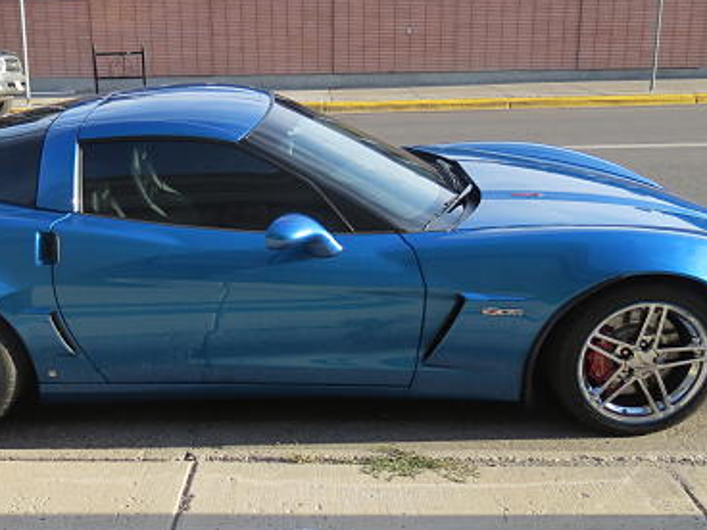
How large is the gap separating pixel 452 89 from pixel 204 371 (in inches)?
681

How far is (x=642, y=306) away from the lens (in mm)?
3484

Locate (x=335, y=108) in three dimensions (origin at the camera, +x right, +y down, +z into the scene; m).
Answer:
(-0.35, -2.83, 16.51)

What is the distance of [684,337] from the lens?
356 centimetres

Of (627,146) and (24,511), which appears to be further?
(627,146)

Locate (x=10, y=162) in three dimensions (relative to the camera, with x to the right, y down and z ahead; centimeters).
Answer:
(-139, -42, 357)

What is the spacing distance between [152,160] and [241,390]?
3.21 feet

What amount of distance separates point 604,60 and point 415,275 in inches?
757

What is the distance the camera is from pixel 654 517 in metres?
2.98

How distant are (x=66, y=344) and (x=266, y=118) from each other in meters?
1.27

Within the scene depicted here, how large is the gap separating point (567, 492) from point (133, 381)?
1657 mm

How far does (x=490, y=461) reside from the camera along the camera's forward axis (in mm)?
3362

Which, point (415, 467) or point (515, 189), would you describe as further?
point (515, 189)

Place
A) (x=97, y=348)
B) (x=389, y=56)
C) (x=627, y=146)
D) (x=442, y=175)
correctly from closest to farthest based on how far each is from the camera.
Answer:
(x=97, y=348), (x=442, y=175), (x=627, y=146), (x=389, y=56)

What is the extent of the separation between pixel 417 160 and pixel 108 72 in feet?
57.1

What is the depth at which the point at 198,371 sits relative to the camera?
3470 millimetres

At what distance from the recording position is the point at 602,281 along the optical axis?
340 cm

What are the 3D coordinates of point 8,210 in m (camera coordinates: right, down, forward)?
(-1.35, -0.22, 3.44)

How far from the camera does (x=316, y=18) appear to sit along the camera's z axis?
20609 mm

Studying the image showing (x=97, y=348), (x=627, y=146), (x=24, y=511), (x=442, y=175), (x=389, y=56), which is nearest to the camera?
(x=24, y=511)

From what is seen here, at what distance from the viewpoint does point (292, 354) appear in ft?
11.3

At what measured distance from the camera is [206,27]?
20486 mm

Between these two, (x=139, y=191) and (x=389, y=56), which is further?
(x=389, y=56)
